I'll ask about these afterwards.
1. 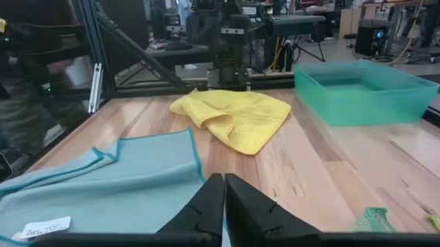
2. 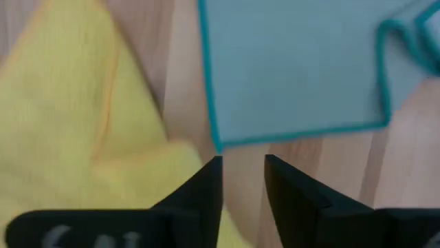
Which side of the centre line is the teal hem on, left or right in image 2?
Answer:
right
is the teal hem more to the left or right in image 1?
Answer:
left
